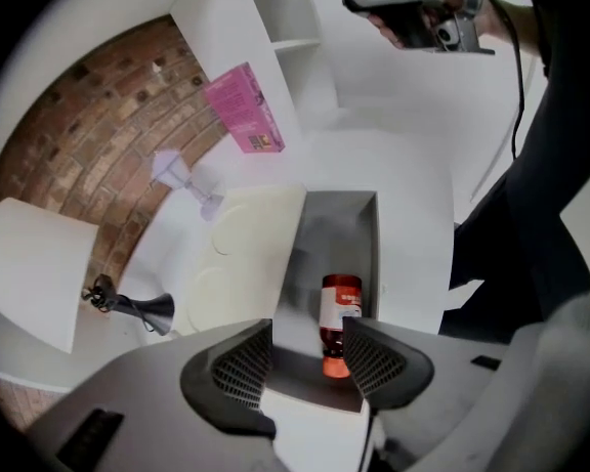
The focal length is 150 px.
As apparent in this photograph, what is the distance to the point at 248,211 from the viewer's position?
0.708 feet

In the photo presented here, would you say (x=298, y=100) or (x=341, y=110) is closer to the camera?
(x=341, y=110)

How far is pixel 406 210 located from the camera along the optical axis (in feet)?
0.738

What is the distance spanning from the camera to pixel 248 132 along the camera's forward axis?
39.8 cm

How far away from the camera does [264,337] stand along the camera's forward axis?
9.4 cm

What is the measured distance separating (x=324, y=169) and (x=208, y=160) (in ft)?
1.122

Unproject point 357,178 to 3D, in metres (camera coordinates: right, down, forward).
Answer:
(0.127, -0.118, 0.288)

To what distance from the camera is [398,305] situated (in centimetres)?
16.9

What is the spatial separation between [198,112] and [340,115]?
47.5cm

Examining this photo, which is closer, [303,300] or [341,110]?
[303,300]

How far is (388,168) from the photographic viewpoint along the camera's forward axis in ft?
0.907

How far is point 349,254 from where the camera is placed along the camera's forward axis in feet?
0.674

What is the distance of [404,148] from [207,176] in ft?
1.760

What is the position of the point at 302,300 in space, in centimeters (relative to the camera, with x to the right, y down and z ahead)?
(1.0, 8.8, 20.1)

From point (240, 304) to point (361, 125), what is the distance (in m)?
0.525

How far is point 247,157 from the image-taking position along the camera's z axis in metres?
0.465

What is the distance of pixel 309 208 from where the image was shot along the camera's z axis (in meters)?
0.219

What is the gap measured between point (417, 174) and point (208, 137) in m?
0.625

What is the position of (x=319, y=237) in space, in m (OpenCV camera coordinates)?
(0.036, 0.001, 0.230)

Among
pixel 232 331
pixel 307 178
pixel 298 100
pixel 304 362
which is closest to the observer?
pixel 232 331

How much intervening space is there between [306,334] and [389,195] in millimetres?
267

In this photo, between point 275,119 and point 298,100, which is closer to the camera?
point 275,119

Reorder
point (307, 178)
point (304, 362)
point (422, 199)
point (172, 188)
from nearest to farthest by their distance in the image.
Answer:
point (304, 362), point (422, 199), point (307, 178), point (172, 188)
